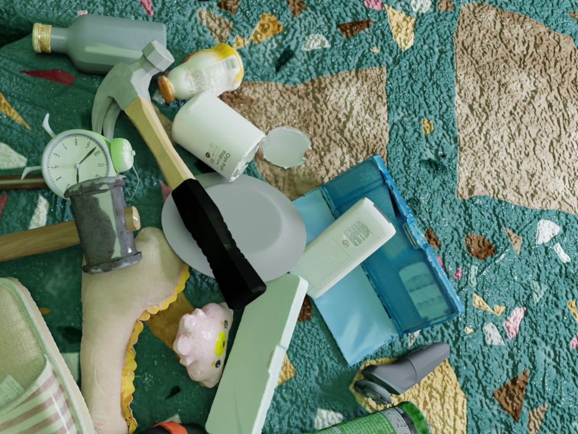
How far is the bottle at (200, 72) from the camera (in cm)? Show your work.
Opposite edges: (159, 89), (242, 61)
Real size ≈ 11.3 cm
Apparent size = √((242 - 159)² + (89 - 61)²) = 88 px
Focal length ≈ 550 px
Depth = focal length × real size / apparent size = 550 × 11.3 / 88 = 70.6 cm
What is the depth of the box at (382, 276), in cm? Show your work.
Opposite edges: (330, 179), (413, 332)
Real size ≈ 23.0 cm
Apparent size = √((413 - 330)² + (332 - 179)²) = 174 px
Depth = focal length × real size / apparent size = 550 × 23.0 / 174 = 72.7 cm
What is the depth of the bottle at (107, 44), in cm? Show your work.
Opposite edges: (32, 44), (166, 44)
Real size ≈ 17.0 cm
Apparent size = 166 - 32 = 134 px
Depth = focal length × real size / apparent size = 550 × 17.0 / 134 = 69.8 cm
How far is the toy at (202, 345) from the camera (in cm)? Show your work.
Opposite edges: (222, 302), (207, 387)
Real size ≈ 10.0 cm
Apparent size = √((222 - 207)² + (387 - 302)²) = 86 px
Depth = focal length × real size / apparent size = 550 × 10.0 / 86 = 64.0 cm
